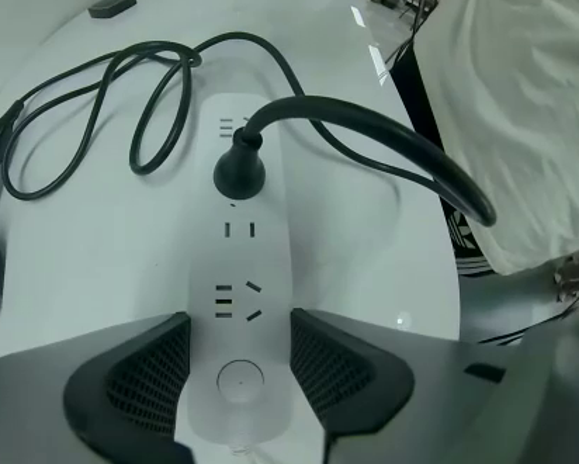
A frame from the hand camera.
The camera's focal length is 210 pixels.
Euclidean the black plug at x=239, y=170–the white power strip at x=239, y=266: 52 mm
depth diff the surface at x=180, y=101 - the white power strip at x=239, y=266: 20 mm
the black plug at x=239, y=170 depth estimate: 108 mm
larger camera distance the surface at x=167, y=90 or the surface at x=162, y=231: the surface at x=167, y=90
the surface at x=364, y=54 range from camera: 225 mm
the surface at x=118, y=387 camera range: 47 mm
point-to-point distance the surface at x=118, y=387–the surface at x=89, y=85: 259 mm
